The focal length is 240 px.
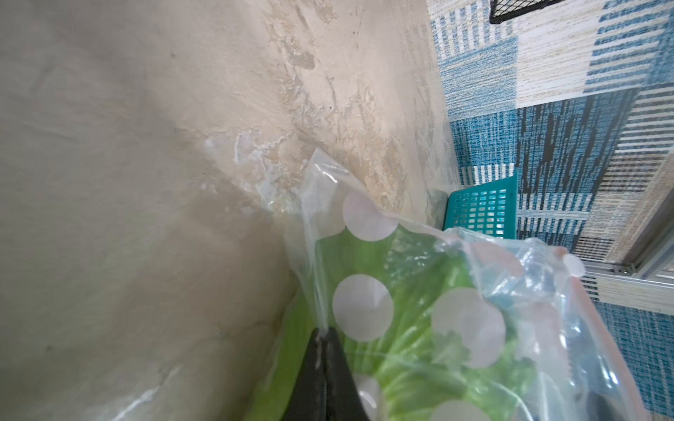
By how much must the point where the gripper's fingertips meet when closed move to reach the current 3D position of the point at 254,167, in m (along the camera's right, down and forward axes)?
(-0.035, -0.067, 0.021)

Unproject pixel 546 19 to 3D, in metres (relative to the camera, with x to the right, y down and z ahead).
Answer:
(0.304, -0.237, 0.324)

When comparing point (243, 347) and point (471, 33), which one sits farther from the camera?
point (471, 33)

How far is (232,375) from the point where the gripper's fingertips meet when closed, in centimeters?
5.2

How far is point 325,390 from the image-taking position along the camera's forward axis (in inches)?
2.57

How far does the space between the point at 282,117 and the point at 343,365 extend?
11.0cm

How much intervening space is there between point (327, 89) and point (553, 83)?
44.4cm

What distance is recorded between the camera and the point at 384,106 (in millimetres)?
227

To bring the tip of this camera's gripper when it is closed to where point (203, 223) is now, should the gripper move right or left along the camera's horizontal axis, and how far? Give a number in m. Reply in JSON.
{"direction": "left", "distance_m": 0.051}

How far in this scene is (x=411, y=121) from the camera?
0.946ft

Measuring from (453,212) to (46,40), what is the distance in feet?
1.610

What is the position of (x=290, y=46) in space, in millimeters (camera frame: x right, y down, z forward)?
(-20, -82, 131)

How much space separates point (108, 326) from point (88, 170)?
4.6 centimetres

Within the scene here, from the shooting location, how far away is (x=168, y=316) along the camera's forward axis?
0.088m

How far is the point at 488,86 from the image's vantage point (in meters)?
0.415

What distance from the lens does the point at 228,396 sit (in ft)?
0.355

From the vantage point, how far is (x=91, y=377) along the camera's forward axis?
0.072 metres

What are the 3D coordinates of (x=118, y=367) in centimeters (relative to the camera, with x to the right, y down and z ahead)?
(-6.8, 5.0, 7.7)

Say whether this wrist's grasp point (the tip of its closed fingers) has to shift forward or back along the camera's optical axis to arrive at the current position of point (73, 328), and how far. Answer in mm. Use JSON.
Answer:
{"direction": "back", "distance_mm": 26}

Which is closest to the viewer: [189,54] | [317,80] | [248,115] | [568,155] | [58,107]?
[58,107]

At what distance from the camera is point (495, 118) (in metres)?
0.458

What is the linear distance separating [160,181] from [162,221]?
1.4cm

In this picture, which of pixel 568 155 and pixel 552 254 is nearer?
pixel 552 254

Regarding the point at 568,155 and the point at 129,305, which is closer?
the point at 129,305

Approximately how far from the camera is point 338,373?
69 mm

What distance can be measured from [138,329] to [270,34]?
13.3cm

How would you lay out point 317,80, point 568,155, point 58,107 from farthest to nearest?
point 568,155 > point 317,80 > point 58,107
